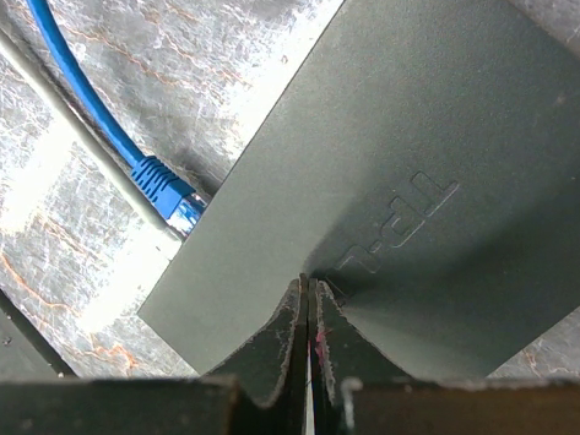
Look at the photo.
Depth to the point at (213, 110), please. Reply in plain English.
Measured from the camera, the point at (213, 110) is 7 in away.
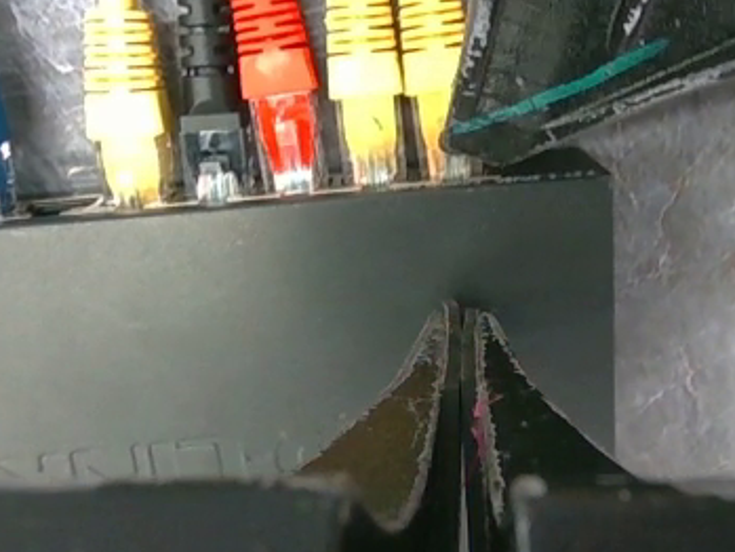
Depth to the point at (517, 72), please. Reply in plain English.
Measured from the camera, the point at (517, 72) is 5 in away.
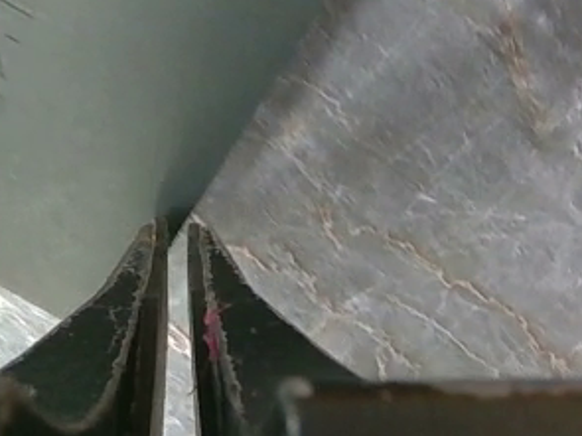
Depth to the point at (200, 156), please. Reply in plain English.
Measured from the camera, the point at (200, 156) is 6 in away.
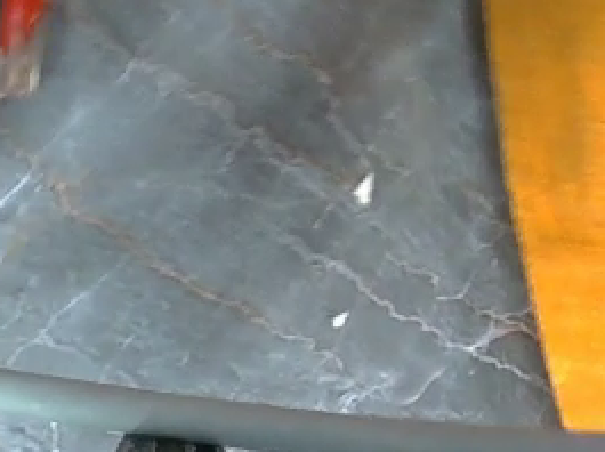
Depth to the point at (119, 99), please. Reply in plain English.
Measured from the camera, the point at (119, 99) is 6 in away.
